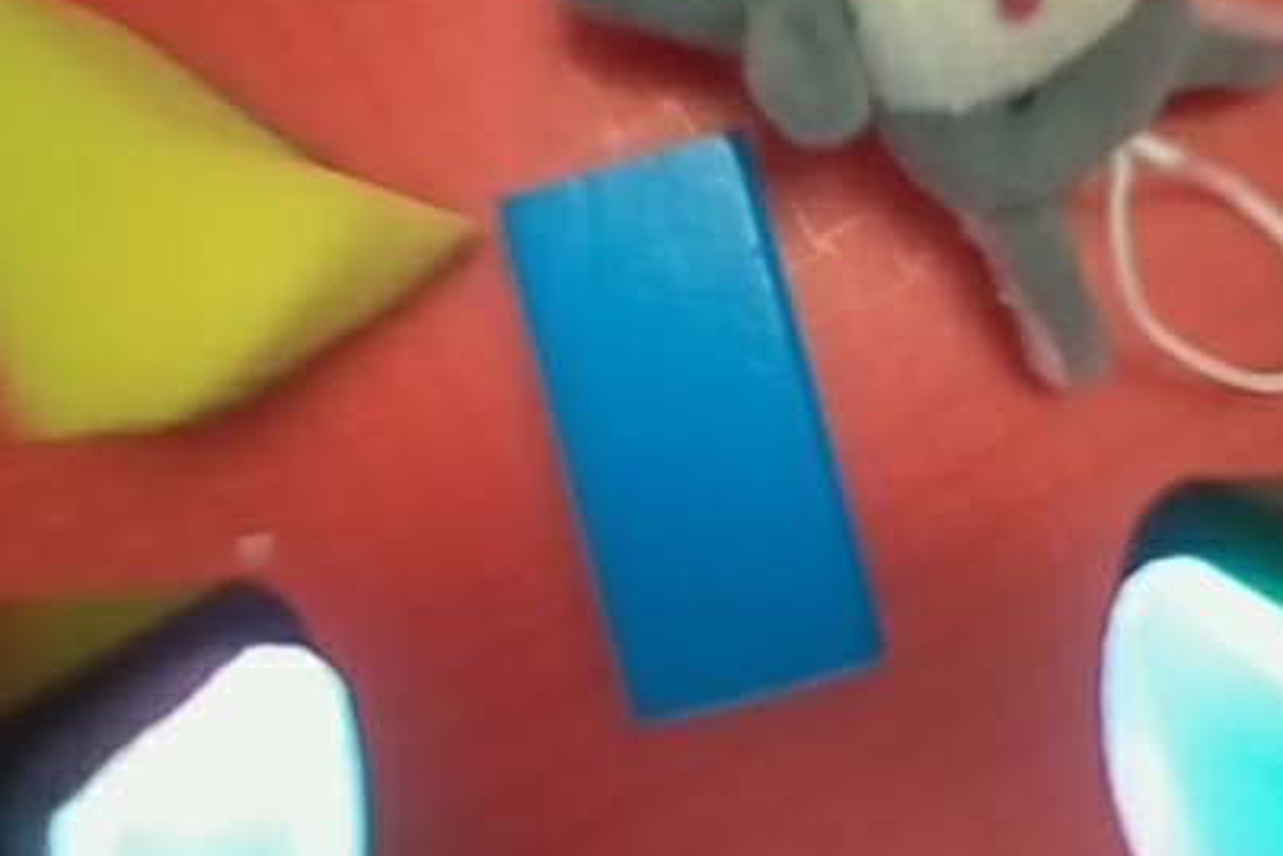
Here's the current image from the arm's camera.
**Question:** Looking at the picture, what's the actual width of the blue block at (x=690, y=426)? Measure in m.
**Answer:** Just about 0.028m.

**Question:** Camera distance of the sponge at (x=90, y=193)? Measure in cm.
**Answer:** Its depth is about 10.3cm.

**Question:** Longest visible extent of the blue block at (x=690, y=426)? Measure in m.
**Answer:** Roughly 0.060m.

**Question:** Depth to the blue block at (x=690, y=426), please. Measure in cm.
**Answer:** About 11.3cm.

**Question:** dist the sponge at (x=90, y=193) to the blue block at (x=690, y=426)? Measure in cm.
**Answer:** roughly 6.5cm

